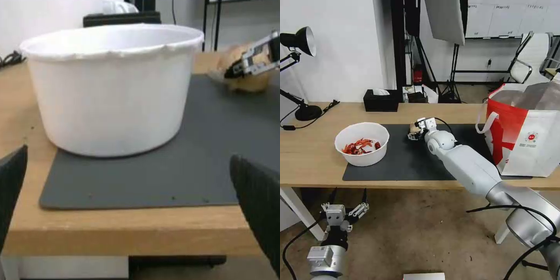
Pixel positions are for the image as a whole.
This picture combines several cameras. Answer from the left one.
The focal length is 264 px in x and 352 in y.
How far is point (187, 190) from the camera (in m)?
0.250
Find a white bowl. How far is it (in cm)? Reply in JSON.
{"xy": [113, 85], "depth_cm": 25.8}
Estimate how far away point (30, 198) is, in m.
0.260
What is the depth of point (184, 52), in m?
0.271
